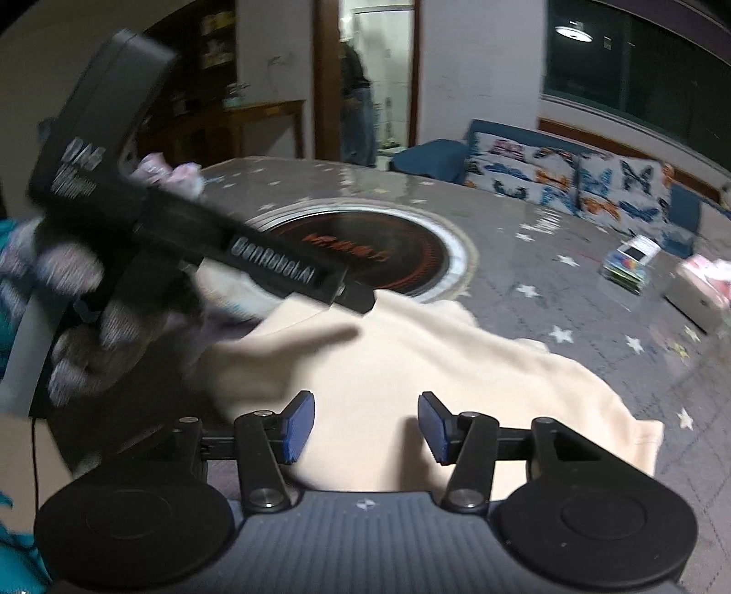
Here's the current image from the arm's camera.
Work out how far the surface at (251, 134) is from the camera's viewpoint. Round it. About 100 inches from the camera.
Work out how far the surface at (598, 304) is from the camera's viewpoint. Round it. About 12 inches from the camera.
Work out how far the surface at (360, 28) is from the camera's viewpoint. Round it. About 119 inches from the camera.
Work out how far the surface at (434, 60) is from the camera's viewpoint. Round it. About 66 inches from the camera.
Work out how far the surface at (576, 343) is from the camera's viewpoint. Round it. About 10 inches from the camera.
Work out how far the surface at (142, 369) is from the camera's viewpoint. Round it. About 9 inches from the camera.
